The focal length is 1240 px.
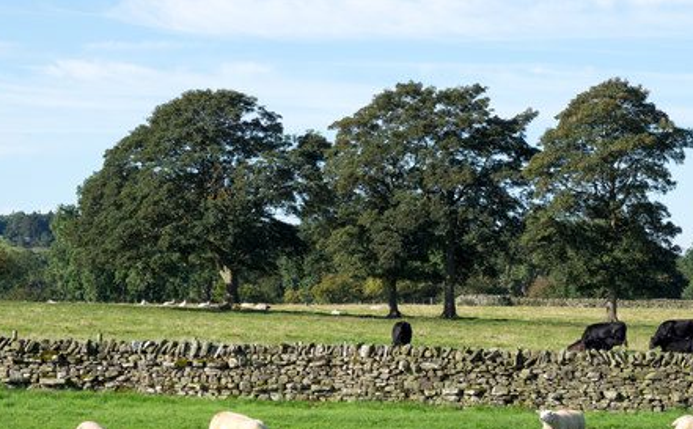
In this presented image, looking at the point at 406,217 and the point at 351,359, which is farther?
the point at 406,217

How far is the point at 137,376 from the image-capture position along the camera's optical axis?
27040 mm

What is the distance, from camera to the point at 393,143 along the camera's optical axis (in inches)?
2708

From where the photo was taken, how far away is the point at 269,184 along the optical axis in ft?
222

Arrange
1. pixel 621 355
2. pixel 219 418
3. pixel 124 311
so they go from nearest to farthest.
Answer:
1. pixel 219 418
2. pixel 621 355
3. pixel 124 311

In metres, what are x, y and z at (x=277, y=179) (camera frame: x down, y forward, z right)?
(-1.90, 68.06, -3.81)

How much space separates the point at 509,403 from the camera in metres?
25.4

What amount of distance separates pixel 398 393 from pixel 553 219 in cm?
3716

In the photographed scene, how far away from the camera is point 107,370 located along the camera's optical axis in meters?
27.2

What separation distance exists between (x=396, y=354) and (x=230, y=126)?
46.1 meters

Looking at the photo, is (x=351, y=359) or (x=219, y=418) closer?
(x=219, y=418)

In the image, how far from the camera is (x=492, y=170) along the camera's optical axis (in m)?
68.1

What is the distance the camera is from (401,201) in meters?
66.7

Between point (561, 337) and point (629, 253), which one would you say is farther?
point (629, 253)

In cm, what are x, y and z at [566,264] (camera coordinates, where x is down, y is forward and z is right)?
(252, 6193, 1100)

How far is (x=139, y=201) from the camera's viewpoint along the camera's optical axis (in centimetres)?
6778

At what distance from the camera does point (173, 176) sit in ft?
225

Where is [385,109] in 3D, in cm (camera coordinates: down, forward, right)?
(-605, 7120, 226)

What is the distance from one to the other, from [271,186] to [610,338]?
32.5 m

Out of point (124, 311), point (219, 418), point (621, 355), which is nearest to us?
point (219, 418)

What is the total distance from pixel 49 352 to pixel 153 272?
42.0m

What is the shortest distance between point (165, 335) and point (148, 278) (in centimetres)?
3167

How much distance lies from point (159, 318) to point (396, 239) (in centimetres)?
1507
